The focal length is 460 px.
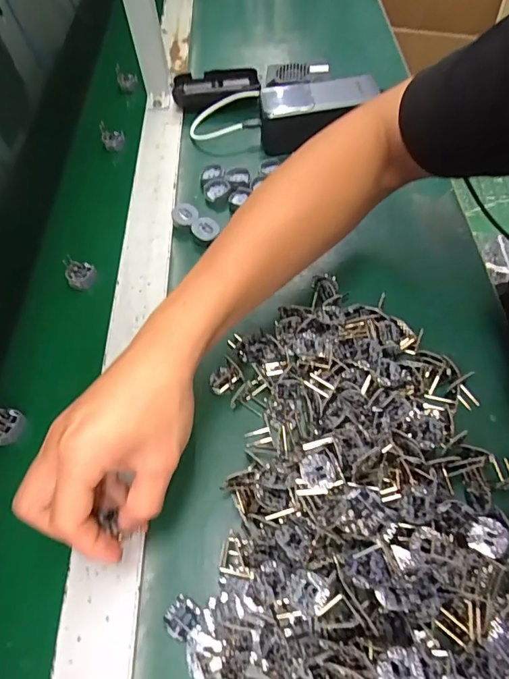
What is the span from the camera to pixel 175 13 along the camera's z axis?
2.358 ft

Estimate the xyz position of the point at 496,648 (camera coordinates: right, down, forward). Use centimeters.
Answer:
(14.2, 18.1, 26.8)

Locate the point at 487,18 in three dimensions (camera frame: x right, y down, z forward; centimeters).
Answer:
(85.2, -117.2, 167.5)

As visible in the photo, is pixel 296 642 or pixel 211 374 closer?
pixel 296 642

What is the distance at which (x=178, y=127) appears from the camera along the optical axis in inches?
22.30

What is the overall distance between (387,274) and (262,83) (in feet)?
1.018

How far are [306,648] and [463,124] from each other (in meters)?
0.341

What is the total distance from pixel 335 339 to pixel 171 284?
0.170 metres

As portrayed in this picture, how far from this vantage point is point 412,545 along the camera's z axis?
0.927 feet

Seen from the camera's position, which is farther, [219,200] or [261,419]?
[219,200]

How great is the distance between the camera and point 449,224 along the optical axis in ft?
1.493

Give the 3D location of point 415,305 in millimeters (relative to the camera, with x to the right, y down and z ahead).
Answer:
(142, -30, 405)

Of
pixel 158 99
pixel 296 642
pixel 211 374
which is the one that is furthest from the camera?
pixel 158 99

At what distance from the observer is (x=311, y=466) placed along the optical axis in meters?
0.311

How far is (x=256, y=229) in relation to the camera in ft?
0.989

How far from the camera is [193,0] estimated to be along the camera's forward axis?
0.754m

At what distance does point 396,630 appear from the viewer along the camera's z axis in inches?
10.75

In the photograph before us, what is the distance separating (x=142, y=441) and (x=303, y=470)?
11.4 centimetres

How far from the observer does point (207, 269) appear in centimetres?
29.9

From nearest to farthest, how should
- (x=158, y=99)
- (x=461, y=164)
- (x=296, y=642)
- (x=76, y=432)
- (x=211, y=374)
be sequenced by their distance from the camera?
(x=76, y=432), (x=296, y=642), (x=461, y=164), (x=211, y=374), (x=158, y=99)

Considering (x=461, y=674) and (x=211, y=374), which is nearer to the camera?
(x=461, y=674)

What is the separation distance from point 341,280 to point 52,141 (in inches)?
37.09

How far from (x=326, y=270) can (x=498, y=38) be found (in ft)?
0.705
